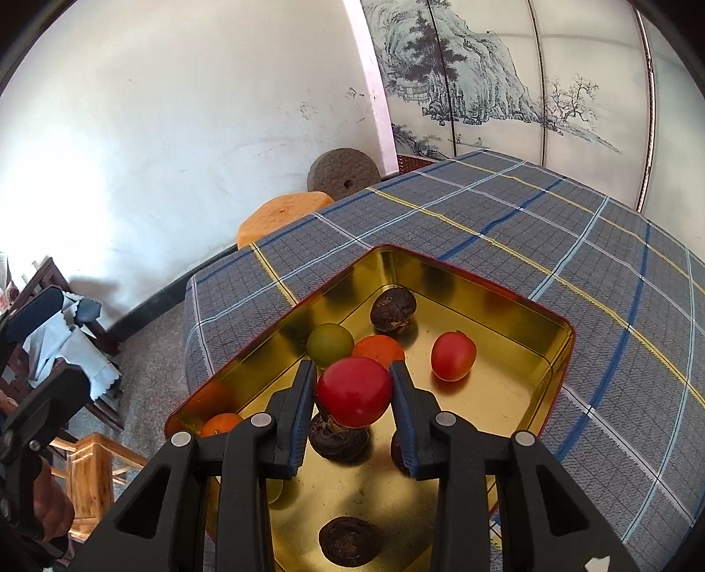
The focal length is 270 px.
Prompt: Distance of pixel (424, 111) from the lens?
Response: approximately 45.6 in

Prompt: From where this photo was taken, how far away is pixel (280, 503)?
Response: approximately 5.5 in

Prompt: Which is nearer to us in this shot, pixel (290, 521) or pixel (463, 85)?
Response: pixel (290, 521)

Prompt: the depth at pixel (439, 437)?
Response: approximately 2.8 in

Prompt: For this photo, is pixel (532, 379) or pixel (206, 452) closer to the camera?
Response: pixel (206, 452)

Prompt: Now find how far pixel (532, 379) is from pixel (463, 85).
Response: approximately 51.1 in

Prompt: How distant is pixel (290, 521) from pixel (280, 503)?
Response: approximately 0.6 in

